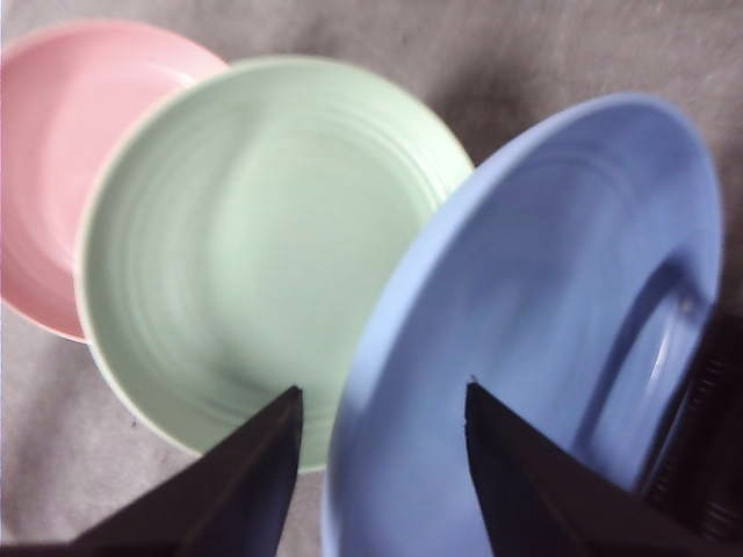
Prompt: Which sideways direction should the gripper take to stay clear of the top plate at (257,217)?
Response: right

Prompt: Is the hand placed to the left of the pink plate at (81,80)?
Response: nope

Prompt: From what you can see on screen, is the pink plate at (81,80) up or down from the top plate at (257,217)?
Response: up

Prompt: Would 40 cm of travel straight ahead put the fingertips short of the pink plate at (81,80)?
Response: nope

